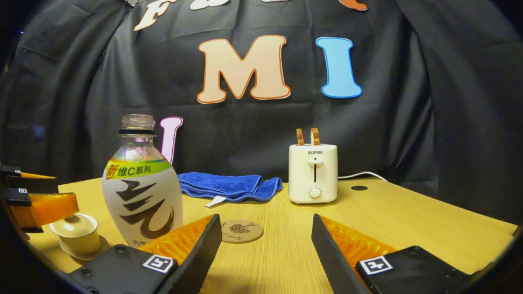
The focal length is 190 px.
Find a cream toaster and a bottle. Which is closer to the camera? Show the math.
Cream toaster: at (311, 172), depth ≈ 35.0 cm
Bottle: at (142, 192), depth ≈ 8.9 cm
Comparison: 8.9 < 35.0
Closer to the camera: bottle
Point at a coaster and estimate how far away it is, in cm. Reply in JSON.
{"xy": [243, 230], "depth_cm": 26.6}
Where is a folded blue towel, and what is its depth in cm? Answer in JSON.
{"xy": [230, 185], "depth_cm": 46.7}
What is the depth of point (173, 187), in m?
0.11
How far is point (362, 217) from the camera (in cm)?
28.3
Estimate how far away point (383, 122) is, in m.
0.54
